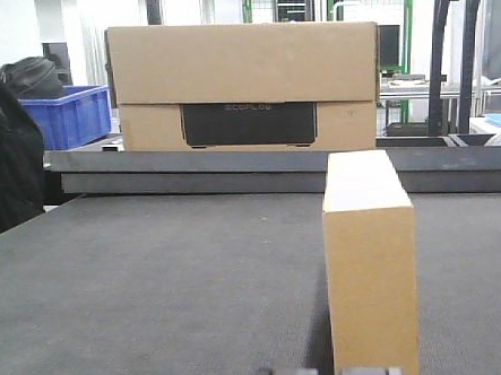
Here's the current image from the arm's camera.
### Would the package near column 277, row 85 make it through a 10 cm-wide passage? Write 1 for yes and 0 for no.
0

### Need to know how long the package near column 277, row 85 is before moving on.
46.1 cm.

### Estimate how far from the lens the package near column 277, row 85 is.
97.8 cm.

